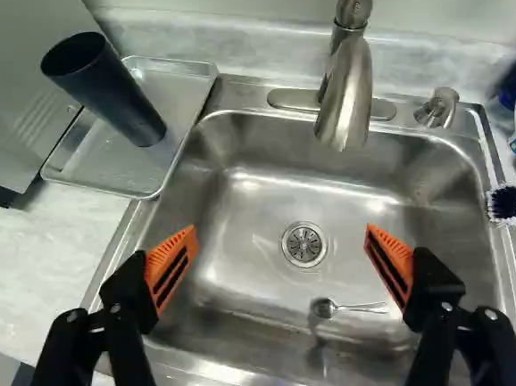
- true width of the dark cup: 8 centimeters
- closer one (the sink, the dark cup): The dark cup
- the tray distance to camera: 39 centimeters
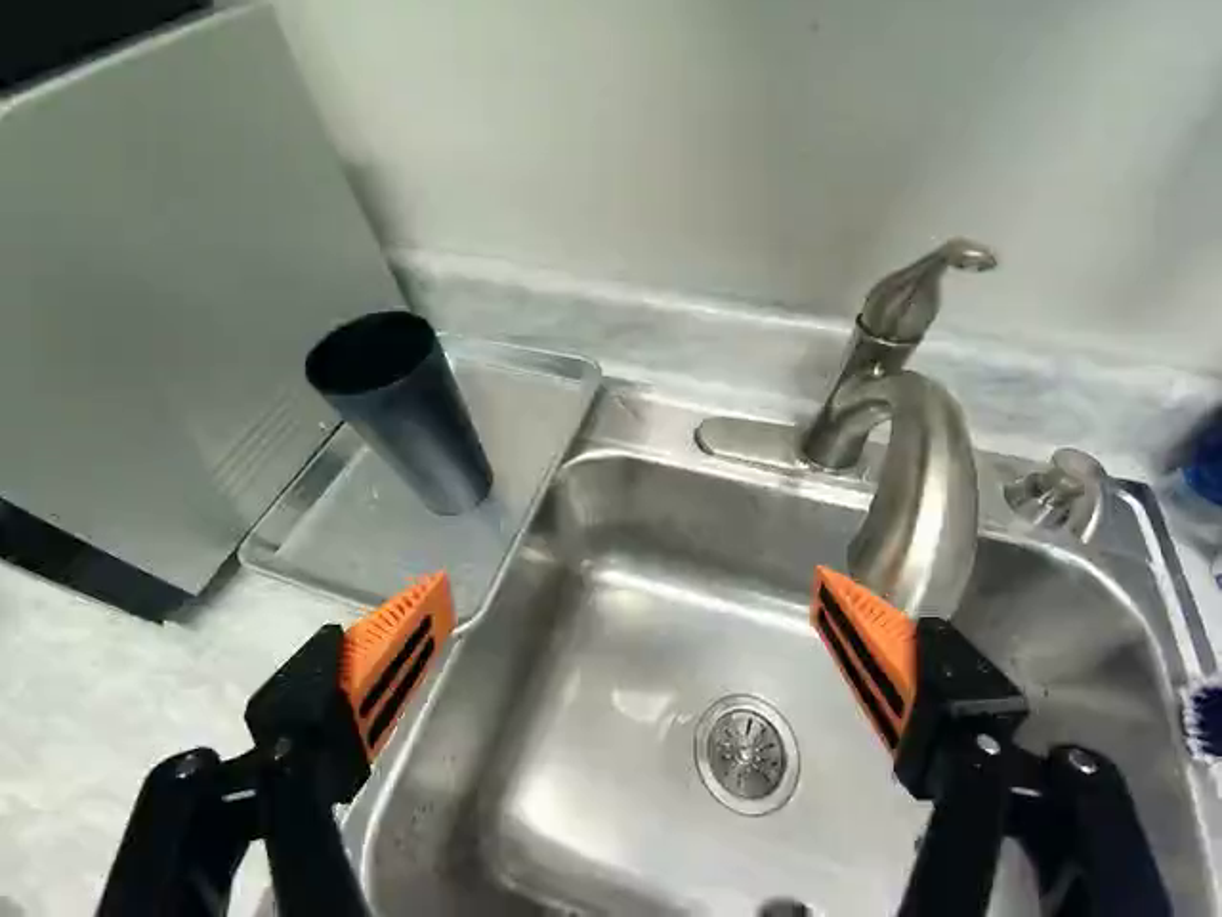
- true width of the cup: 8 centimeters
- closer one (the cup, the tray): The cup
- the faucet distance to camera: 20 centimeters
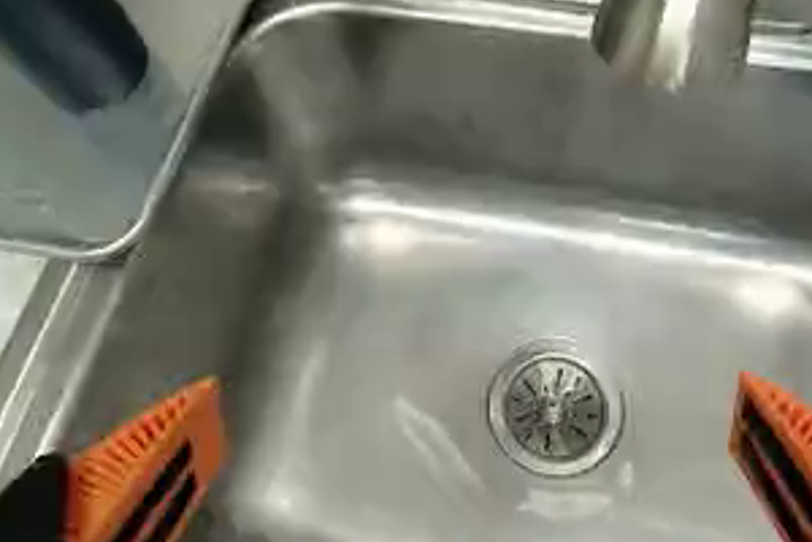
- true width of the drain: 11 centimeters
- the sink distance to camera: 58 centimeters
